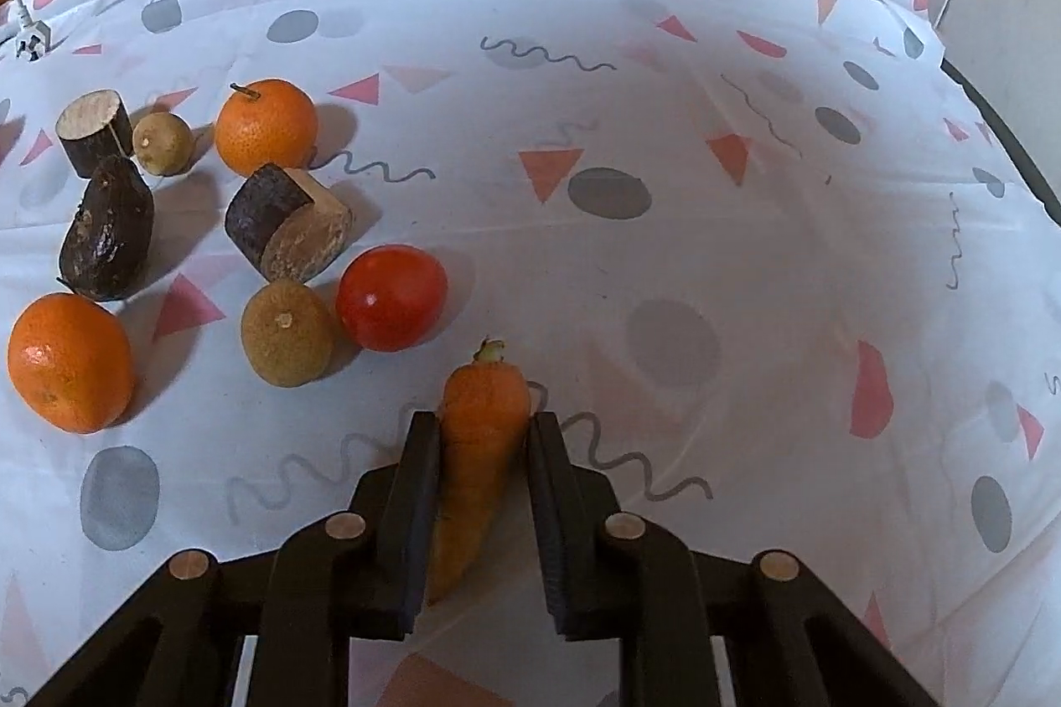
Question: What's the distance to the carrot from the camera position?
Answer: 11 centimetres

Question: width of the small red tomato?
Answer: 3 centimetres

